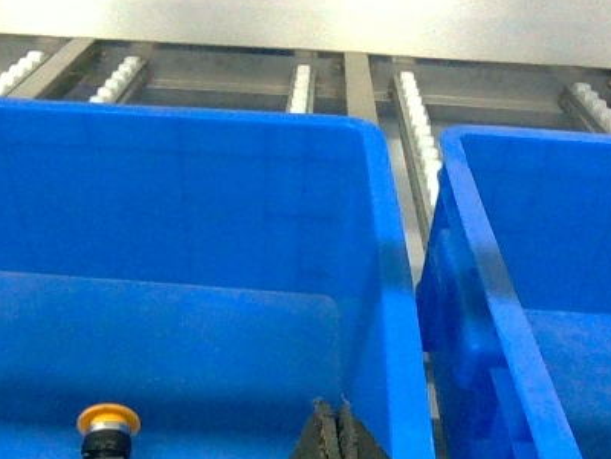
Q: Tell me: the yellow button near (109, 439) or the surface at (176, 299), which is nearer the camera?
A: It's the yellow button near (109, 439).
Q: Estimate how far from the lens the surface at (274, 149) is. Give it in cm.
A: The surface at (274, 149) sits about 45.7 cm away.
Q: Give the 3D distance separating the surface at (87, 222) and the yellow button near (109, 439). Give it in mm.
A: Looks like 200 mm.
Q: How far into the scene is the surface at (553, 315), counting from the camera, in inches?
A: That's 21.1 in.
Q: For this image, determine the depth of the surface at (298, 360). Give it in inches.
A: Close to 18.6 in.
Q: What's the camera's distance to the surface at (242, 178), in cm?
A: I'd say 47.0 cm.
